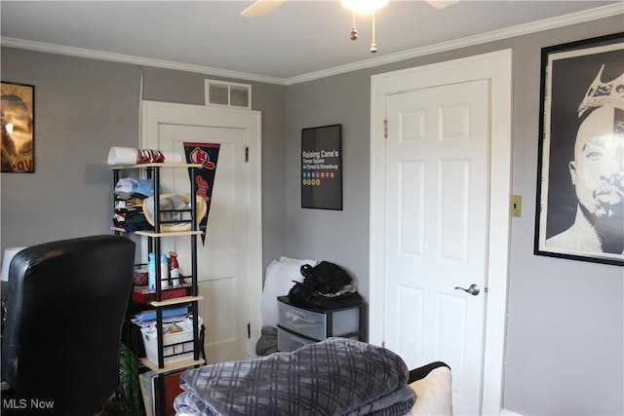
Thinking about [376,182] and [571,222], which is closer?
[571,222]

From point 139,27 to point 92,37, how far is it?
0.37m

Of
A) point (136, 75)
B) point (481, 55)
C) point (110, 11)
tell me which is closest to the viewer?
point (110, 11)

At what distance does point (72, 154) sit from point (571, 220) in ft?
9.21

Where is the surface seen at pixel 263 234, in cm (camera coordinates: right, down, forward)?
(-38, 21, 387)

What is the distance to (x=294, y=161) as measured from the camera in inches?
153

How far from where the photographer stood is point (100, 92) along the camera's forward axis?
3076 mm

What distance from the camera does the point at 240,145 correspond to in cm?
370

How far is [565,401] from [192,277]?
204cm

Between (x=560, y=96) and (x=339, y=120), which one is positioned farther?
(x=339, y=120)

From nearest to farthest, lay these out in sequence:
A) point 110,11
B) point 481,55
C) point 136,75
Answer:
point 110,11 → point 481,55 → point 136,75

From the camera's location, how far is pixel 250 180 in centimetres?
376

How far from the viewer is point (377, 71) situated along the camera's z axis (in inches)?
127

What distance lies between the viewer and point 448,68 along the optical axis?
9.26 ft

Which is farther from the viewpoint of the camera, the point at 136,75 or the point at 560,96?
the point at 136,75

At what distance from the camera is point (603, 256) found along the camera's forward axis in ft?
7.54

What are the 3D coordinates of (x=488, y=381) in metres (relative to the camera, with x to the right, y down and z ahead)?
(0.98, 0.96, 2.71)

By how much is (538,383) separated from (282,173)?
2312 millimetres

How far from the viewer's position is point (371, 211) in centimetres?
328

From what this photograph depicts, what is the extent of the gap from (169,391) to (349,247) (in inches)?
58.6

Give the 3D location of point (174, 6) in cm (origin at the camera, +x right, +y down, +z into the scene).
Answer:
(-62, -91, 222)

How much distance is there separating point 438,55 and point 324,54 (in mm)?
697

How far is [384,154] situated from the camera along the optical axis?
10.4 feet
